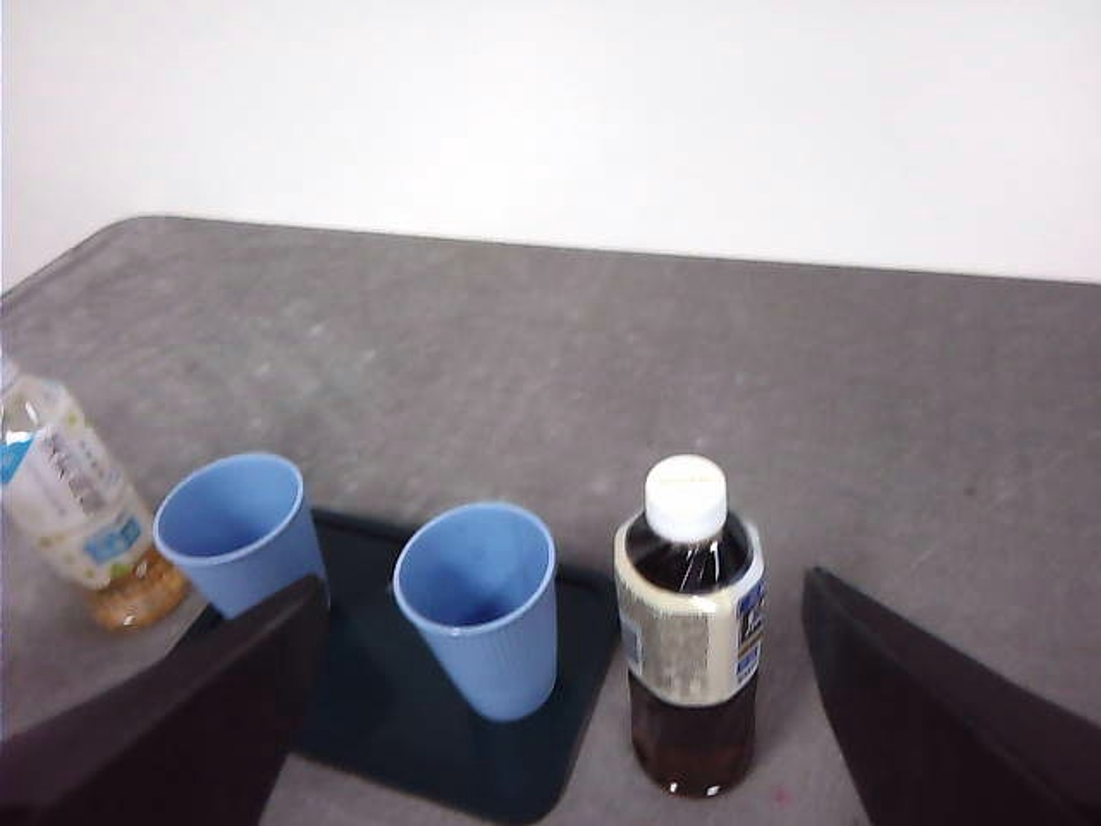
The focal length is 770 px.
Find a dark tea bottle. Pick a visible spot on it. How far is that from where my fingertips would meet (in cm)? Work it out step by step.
Where the fingertips would meet: pixel (570, 596), depth ~ 12.3 cm
Dark tea bottle: pixel (692, 628), depth ~ 30.1 cm
Ahead = object depth - fingertip depth = 30.1 - 12.3 = 17.8 cm
Right of the fingertips ~ 4.9 cm
Down from the fingertips ~ 5.5 cm
Total distance = sqrt(ahead**2 + right**2 + down**2) = sqrt(17.8**2 + 4.9**2 + 5.5**2) = 19.3 cm
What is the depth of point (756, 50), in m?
0.662
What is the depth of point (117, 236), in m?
0.962
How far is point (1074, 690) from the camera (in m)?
0.424
